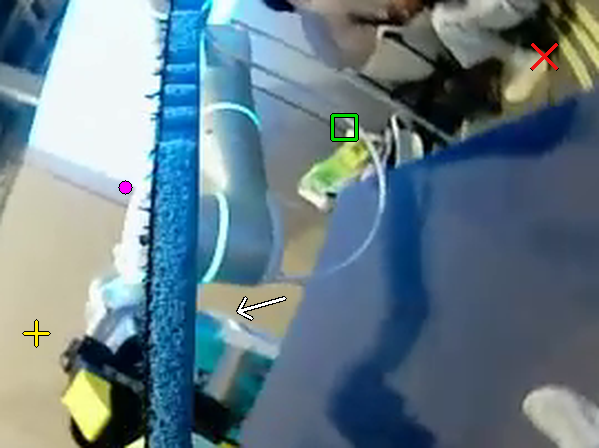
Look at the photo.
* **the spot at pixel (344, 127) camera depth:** 2.34 m
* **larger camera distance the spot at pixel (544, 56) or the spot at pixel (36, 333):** the spot at pixel (36, 333)
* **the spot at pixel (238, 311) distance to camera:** 2.42 m
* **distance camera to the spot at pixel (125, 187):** 2.21 m
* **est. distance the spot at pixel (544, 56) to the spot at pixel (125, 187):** 2.05 m
